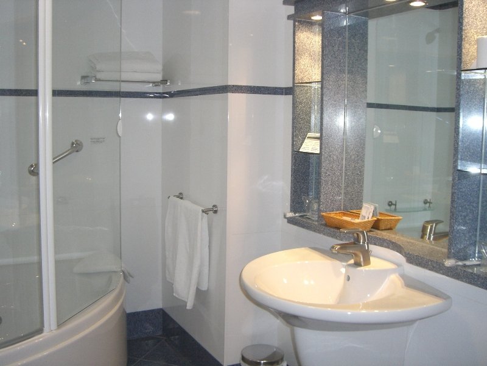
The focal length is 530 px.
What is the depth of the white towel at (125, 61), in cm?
305.4
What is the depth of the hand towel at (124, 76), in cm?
306.4
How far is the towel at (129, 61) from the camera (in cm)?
305.4
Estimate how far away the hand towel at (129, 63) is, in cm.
305.4
